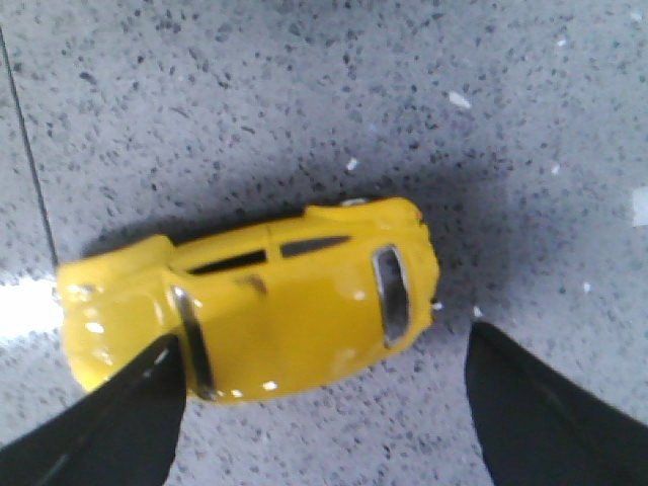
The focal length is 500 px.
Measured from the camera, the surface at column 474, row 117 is 15.5cm away.
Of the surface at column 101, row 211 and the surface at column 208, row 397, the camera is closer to the surface at column 208, row 397.
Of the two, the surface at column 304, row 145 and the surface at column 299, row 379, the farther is the surface at column 304, row 145.
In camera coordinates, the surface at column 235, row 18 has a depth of 13.9cm.
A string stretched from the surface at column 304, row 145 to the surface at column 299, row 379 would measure 6.7cm.
